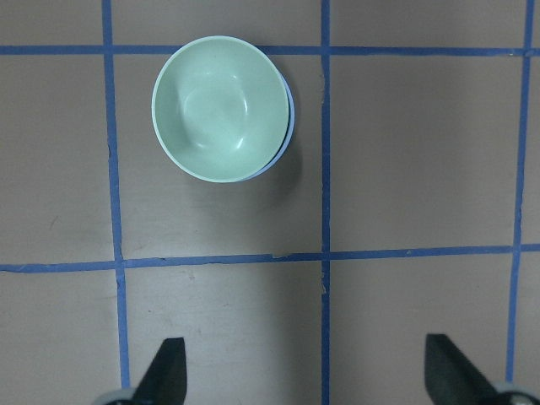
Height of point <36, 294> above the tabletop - 0.00 m
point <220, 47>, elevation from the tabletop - 0.06 m
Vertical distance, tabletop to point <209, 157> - 0.02 m
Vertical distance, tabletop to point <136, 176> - 0.00 m
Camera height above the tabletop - 0.46 m
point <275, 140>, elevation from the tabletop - 0.04 m
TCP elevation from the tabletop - 0.31 m
